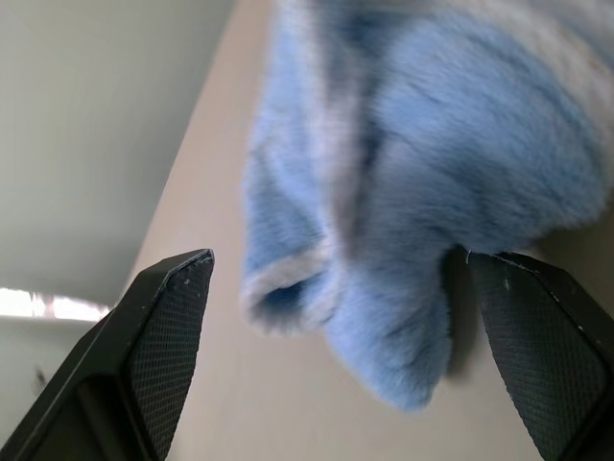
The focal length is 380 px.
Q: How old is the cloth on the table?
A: Can't tell its age from a photo.
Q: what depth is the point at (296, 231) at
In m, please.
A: 0.123
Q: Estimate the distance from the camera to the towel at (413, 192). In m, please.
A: 0.085
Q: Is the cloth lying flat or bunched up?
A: Bunched up.
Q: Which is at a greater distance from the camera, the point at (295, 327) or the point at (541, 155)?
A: point at (295, 327)
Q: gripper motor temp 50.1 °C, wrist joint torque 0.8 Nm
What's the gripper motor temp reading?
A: 50.1 °C
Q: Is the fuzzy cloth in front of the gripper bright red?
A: No, it's blue with pale edges.
